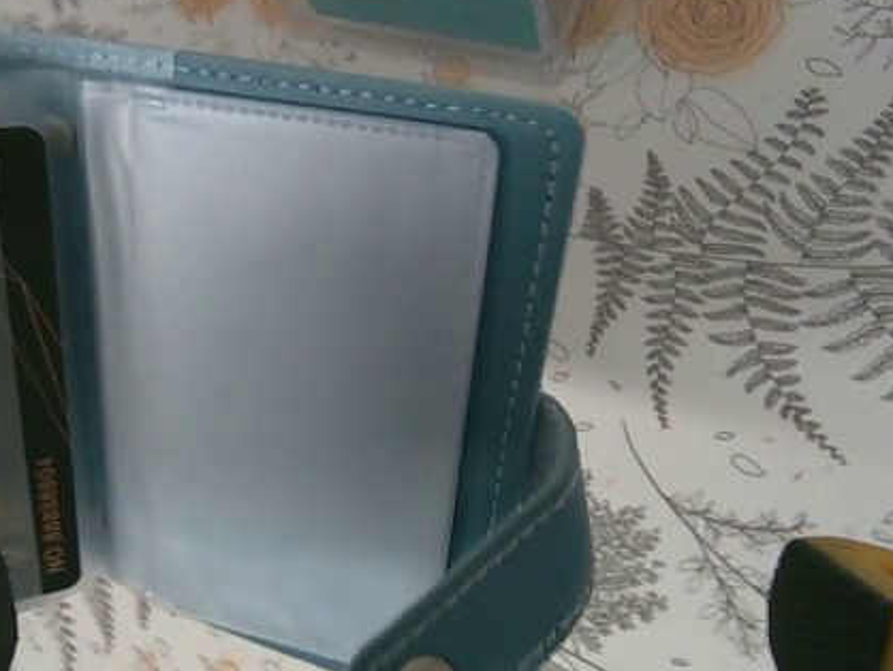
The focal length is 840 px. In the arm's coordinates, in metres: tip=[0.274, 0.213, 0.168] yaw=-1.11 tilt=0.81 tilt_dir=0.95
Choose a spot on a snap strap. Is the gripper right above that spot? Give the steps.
Snap strap: pixel (494, 620)
Spot straight below the gripper: (442, 570)
Offset right in the image ≈ 0.004 m
Offset up in the image ≈ -0.007 m
Image right, in the arm's axes = (cos(yaw), sin(yaw)) = (cos(-1.11), sin(-1.11)) = (0.445, -0.896)
Image up, in the arm's axes = (-sin(yaw), cos(yaw)) = (0.896, 0.445)
Move = offset right × image right + offset up × image up = 0.004 × (0.445, -0.896) + (-0.007) × (0.896, 0.445) = (-0.004, -0.007) m
Target = tip + move = (0.274, 0.213) + (-0.004, -0.007) = (0.270, 0.206) m
Distance to move = √((-0.004)² + (-0.007)²) = 0.008 m
Lined up (within 0.02 m)? 0.008 < 0.02, so yes
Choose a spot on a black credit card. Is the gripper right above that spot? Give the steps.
Black credit card: pixel (24, 362)
Spot straight below the gripper: (442, 570)
Offset right in the image ≈ -0.063 m
Offset up in the image ≈ 0.028 m
Image right, in the arm's axes = (cos(yaw), sin(yaw)) = (cos(-1.11), sin(-1.11)) = (0.445, -0.896)
Image up, in the arm's axes = (-sin(yaw), cos(yaw)) = (0.896, 0.445)
Move = offset right × image right + offset up × image up = -0.063 × (0.445, -0.896) + 0.028 × (0.896, 0.445) = (-0.003, 0.069) m
Target = tip + move = (0.274, 0.213) + (-0.003, 0.069) = (0.271, 0.282) m
Distance to move = √((-0.003)² + 0.069²) = 0.069 m
Lined up (within 0.02 m)? 0.069 ≥ 0.02, so no
